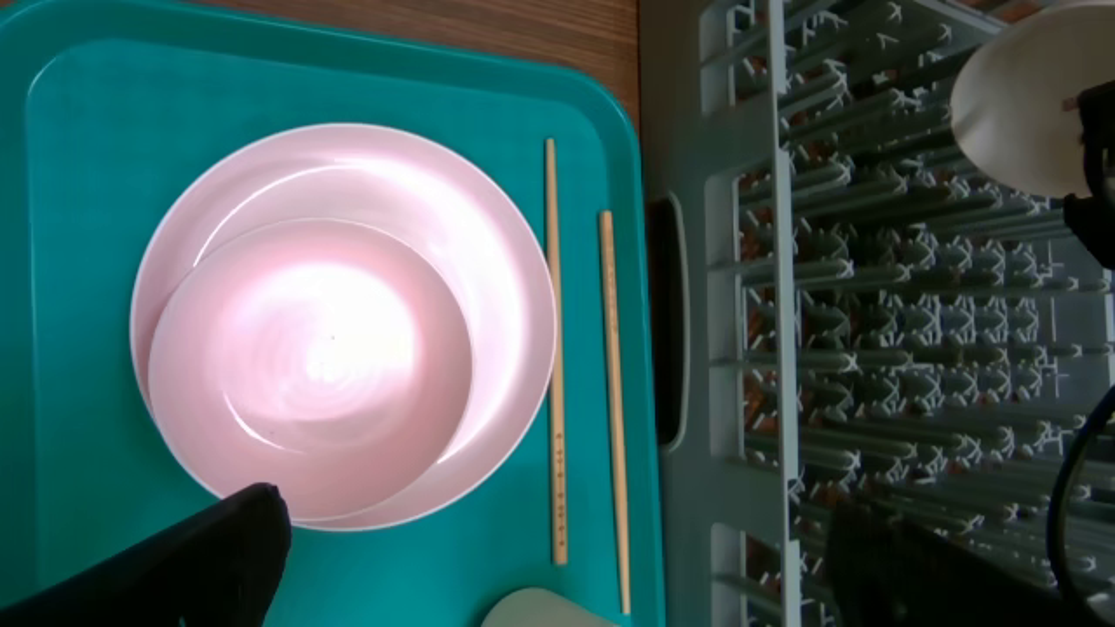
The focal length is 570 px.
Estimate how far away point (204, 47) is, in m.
0.251
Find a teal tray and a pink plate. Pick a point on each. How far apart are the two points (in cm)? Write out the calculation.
Teal tray: at (148, 84), depth: about 24.2 cm
Pink plate: at (310, 368), depth: about 26.2 cm
Difference across the image: about 13.9 cm
Depth difference = 26.2 - 24.2 = 2.0 cm
Distance = sqrt(difference across the image^2 + depth difference^2) = sqrt(13.9^2 + 2.0^2) = 14.0 cm
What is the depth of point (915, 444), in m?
0.431
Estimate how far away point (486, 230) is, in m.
0.298
